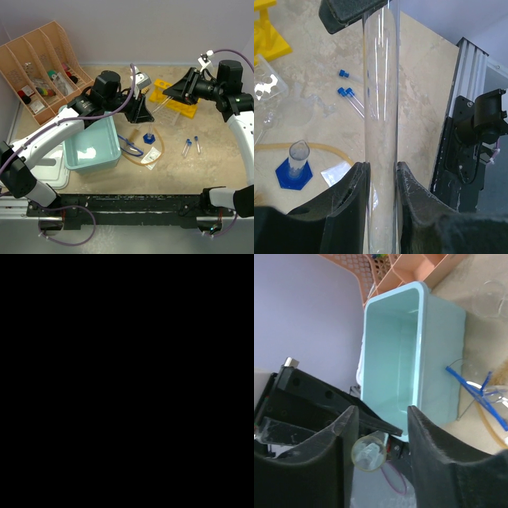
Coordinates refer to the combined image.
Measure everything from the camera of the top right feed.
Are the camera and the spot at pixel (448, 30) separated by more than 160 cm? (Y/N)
N
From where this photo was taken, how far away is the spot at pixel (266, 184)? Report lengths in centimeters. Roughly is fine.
36 cm.
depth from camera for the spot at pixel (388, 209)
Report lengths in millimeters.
122 mm.
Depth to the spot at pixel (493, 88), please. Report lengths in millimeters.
Around 630 mm.
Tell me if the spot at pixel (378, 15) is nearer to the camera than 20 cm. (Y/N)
Y
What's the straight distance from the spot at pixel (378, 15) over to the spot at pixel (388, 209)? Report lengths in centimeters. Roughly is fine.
Estimated: 10 cm.
